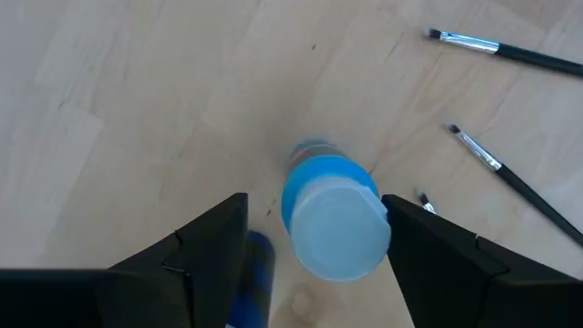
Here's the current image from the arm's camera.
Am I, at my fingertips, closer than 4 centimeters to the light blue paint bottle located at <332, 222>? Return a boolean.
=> True
